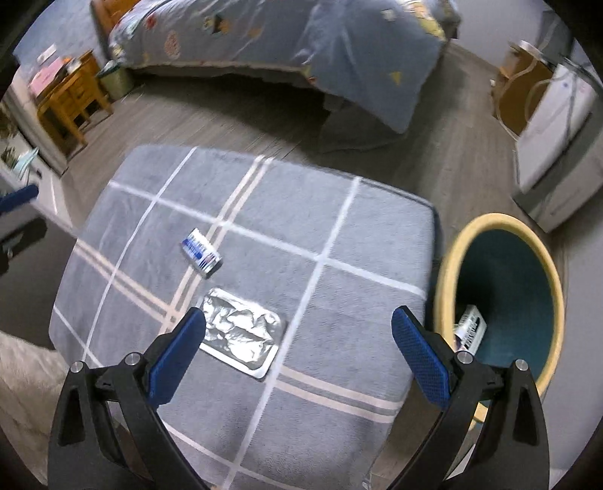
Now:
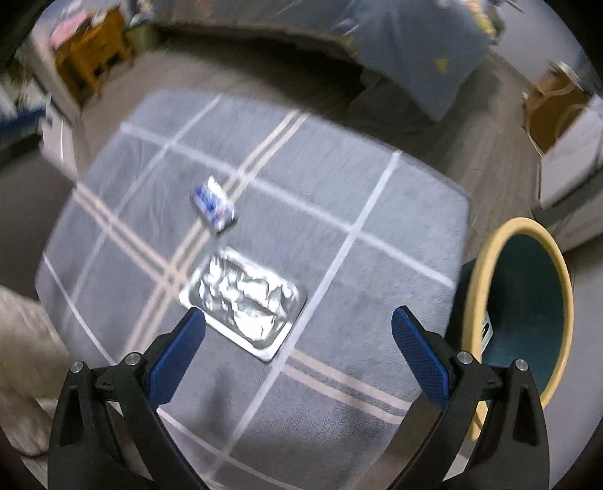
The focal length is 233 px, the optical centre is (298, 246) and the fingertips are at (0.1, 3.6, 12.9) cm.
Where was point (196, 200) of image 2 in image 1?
[186, 249]
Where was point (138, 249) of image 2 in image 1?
[140, 295]
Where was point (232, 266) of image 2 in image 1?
[222, 303]
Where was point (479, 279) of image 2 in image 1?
[444, 283]
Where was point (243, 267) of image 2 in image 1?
[231, 302]
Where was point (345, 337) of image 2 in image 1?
[325, 351]
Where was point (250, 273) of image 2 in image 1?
[237, 307]
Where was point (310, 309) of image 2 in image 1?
[292, 331]
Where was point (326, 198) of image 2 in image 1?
[295, 233]
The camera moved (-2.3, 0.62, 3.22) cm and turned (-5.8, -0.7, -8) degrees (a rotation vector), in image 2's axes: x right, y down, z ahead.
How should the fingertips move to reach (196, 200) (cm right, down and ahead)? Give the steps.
In image 1: (186, 249)
Lens distortion: too large to triangulate
Depth ≈ 20.8 cm
Right of the camera ≈ -9.9 cm
Down from the camera ≈ -4.5 cm
From the fingertips = (right, down, depth) - fingertips = (-9.9, -4.5, 20.8) - (0.1, 3.6, 12.9) = (-10.0, -8.1, 7.9) cm
Between the fingers? no
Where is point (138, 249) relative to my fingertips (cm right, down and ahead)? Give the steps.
In image 1: (140, 295)
Lens distortion: too large to triangulate
Depth ≈ 20.1 cm
Right of the camera ≈ -16.8 cm
Down from the camera ≈ 0.3 cm
From the fingertips = (right, down, depth) - fingertips = (-16.8, 0.3, 20.1) - (0.1, 3.6, 12.9) = (-16.9, -3.3, 7.2) cm
Between the fingers? no
